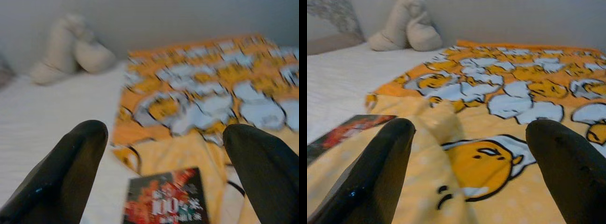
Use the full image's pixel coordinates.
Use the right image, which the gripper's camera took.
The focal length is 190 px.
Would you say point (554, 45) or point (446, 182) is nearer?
point (446, 182)

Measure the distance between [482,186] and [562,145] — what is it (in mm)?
211

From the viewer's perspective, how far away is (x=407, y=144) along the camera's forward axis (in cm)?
9.2

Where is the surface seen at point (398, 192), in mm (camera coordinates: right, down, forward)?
(-25, 36, 83)

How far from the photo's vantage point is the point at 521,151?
1.046 ft

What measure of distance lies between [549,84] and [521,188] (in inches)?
16.68

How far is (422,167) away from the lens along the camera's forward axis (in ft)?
0.689

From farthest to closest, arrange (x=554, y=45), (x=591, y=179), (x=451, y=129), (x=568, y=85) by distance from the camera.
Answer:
(x=554, y=45) > (x=568, y=85) > (x=451, y=129) > (x=591, y=179)

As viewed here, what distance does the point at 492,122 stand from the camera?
0.405 m

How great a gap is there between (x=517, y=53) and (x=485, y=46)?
226 millimetres

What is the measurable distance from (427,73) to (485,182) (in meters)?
0.537

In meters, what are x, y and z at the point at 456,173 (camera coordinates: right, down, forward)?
(0.001, 0.092, 0.283)

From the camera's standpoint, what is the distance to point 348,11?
4.437ft

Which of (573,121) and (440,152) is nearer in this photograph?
(440,152)

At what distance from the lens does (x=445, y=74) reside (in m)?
0.703

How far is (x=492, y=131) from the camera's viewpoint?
37.4cm

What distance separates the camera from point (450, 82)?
628 millimetres
